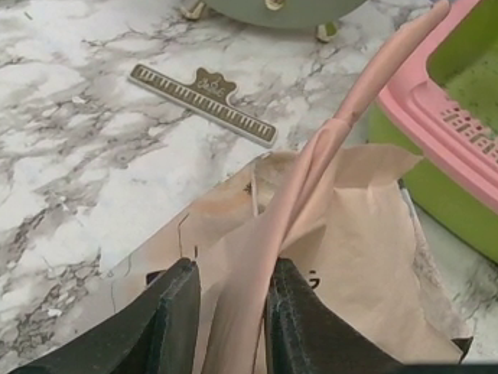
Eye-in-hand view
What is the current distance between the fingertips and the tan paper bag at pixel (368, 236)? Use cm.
~5.7 centimetres
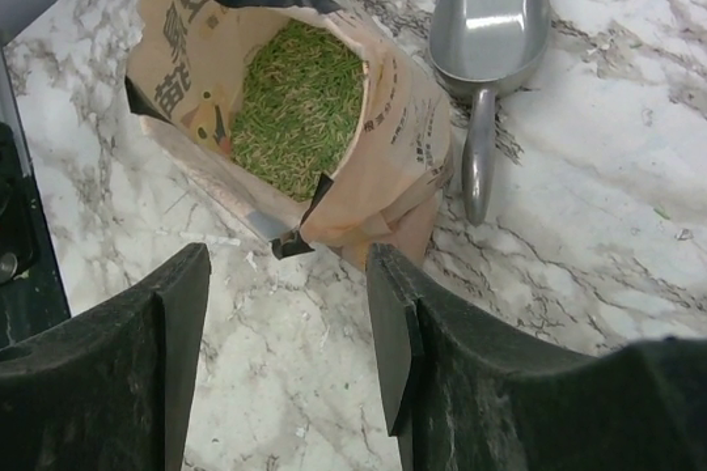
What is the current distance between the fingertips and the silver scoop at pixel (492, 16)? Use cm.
~32.2 centimetres
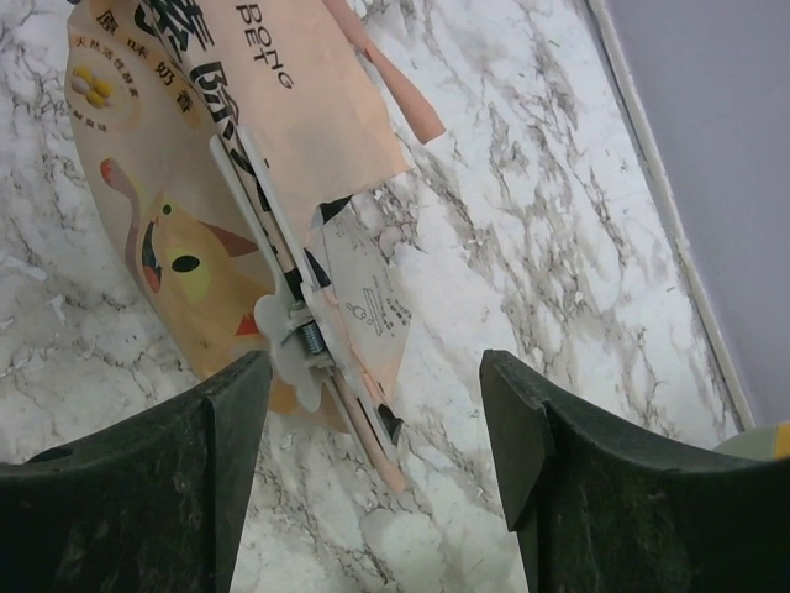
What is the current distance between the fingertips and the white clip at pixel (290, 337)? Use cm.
~3.6 centimetres
